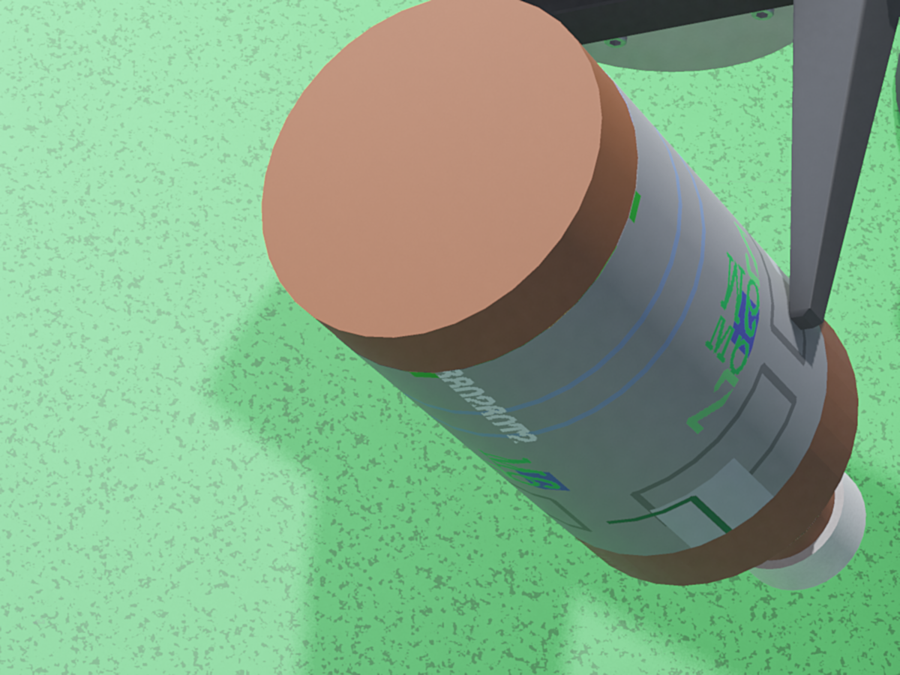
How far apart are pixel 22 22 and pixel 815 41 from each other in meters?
0.369

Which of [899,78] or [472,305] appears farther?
[899,78]

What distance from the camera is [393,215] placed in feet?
1.838

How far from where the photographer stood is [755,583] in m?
0.877

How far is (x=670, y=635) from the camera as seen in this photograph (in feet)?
2.838

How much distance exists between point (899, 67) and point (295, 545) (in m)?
0.249

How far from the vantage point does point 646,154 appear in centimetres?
56.4

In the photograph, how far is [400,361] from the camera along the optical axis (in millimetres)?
560

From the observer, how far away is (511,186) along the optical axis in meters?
0.551

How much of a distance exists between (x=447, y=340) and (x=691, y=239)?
0.055 meters

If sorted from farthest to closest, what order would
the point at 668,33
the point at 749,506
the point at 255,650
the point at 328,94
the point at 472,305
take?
the point at 255,650, the point at 668,33, the point at 749,506, the point at 328,94, the point at 472,305

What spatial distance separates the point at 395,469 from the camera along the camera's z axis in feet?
2.888

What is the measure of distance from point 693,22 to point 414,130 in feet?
0.393

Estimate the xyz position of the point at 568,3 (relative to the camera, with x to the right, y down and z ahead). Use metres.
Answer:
(0.025, -0.070, 0.668)

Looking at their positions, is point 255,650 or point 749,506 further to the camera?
point 255,650

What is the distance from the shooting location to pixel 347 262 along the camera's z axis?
56.1 centimetres

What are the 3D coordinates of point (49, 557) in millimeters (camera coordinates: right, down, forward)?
(-107, 59, 850)
